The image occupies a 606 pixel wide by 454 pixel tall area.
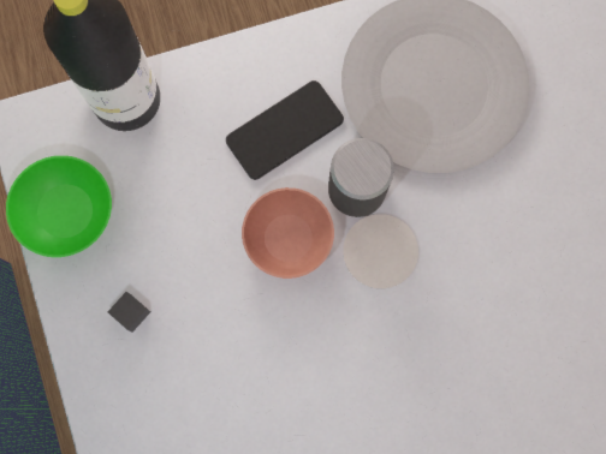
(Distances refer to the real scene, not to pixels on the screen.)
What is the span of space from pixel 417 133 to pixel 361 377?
0.32 m

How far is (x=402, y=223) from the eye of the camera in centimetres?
119.0

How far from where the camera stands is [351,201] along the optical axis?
110.8 centimetres

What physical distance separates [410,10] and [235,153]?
29.8 centimetres

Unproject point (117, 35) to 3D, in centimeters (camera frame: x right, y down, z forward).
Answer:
(-19.1, -19.7, 98.1)

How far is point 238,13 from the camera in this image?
2223mm

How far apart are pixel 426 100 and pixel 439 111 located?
0.073 feet

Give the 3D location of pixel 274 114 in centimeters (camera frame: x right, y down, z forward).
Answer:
(-3.6, -14.3, 121.2)

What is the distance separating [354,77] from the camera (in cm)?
121.6

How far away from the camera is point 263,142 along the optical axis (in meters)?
1.21

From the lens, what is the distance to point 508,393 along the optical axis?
1.15 m

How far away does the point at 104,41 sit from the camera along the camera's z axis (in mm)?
971

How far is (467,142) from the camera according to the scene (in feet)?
3.95

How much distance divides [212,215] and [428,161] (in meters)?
0.28

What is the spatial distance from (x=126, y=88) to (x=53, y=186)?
0.636 feet

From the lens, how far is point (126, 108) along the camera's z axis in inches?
44.68

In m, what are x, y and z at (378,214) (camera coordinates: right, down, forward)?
(0.095, -0.016, 1.192)
